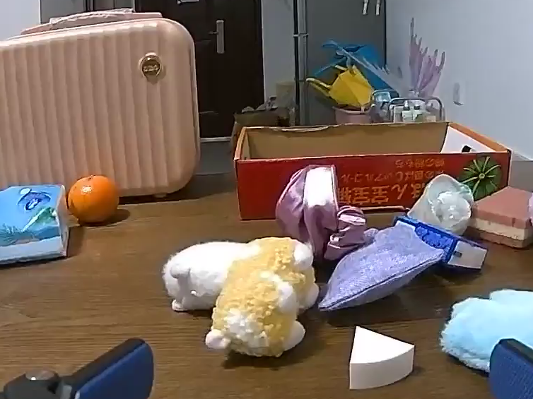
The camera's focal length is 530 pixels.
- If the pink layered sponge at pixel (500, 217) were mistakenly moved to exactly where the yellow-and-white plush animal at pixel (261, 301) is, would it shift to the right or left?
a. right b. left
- b.
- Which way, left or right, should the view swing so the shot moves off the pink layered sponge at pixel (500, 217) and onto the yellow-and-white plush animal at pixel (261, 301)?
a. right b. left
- b.
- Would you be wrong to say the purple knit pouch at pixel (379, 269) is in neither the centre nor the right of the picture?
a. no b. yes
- b.
